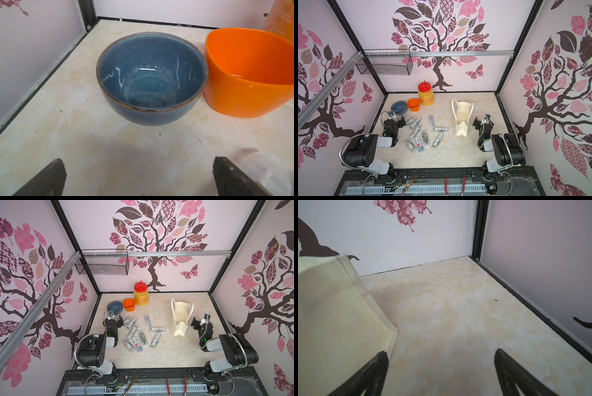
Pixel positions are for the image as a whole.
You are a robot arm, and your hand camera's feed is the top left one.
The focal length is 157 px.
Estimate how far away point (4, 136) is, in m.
0.205
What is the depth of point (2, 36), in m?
0.259
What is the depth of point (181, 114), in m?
0.169
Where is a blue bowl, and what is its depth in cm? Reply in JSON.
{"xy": [151, 81], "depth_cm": 24.9}
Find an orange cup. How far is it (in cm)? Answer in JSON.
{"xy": [251, 74], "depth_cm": 24.6}
